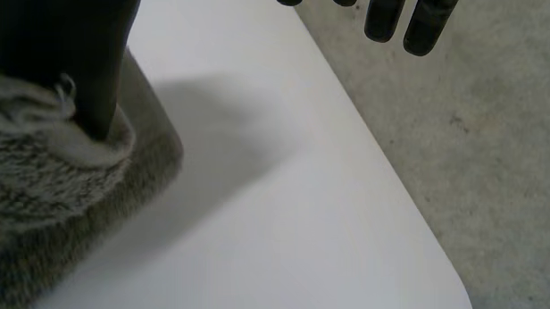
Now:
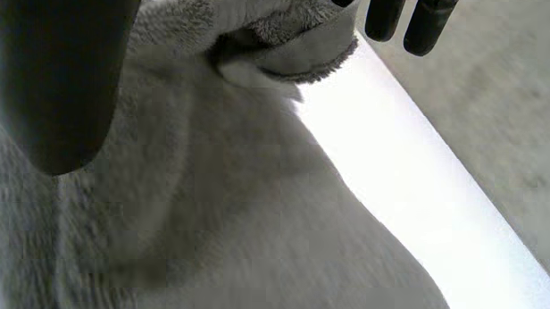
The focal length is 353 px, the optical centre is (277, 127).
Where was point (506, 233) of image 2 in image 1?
[315, 61]
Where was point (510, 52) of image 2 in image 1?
out of view
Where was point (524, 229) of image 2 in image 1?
[339, 62]
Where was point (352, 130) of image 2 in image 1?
out of view
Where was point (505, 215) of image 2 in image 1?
[323, 49]
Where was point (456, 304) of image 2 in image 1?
[155, 65]
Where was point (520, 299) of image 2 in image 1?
[294, 105]
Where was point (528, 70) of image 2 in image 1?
out of view
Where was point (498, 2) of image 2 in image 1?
out of view
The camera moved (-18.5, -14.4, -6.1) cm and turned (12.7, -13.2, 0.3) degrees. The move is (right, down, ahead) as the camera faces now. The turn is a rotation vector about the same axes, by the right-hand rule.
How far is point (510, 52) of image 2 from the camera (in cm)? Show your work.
Same point in image 1: out of view, so can't triangulate
Depth ≈ 55.8 cm
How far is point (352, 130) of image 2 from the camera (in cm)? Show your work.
Same point in image 1: out of view, so can't triangulate
Depth ≈ 40.3 cm
